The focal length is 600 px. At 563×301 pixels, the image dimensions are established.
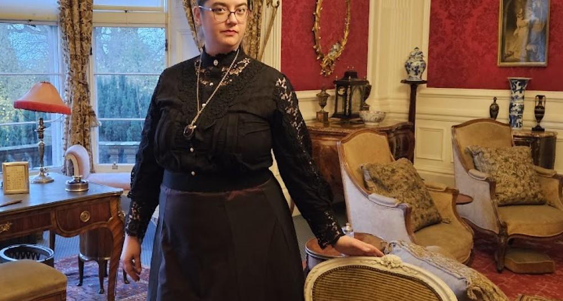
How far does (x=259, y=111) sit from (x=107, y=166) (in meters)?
3.47

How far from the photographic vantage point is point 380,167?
3867mm

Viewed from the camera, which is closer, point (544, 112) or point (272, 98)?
point (272, 98)

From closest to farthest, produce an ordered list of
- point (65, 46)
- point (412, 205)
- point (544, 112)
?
point (412, 205)
point (65, 46)
point (544, 112)

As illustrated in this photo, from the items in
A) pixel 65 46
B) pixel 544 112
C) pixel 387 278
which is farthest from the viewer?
pixel 544 112

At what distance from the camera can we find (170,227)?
5.69ft

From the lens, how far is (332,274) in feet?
5.63

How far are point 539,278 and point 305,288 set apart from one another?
2.96 m

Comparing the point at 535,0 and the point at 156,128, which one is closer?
the point at 156,128

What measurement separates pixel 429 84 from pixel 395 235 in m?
3.32

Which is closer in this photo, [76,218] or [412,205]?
[76,218]

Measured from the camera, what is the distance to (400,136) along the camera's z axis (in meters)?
5.73

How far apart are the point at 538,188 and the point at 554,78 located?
5.79ft

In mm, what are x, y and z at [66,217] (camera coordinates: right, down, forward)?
(-1096, 344, 3018)

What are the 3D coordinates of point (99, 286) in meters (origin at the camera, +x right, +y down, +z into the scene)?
(-1.12, 0.83, 3.66)

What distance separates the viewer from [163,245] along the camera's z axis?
1.74 m

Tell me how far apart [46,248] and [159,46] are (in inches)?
84.1

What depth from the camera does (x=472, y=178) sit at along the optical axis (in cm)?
441

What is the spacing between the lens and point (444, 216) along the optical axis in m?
3.94

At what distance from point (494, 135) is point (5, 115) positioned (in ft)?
12.4

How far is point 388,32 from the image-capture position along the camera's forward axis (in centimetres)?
655

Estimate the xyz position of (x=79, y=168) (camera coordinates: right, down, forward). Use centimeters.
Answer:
(-112, 10, 327)

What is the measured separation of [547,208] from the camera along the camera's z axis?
4432mm
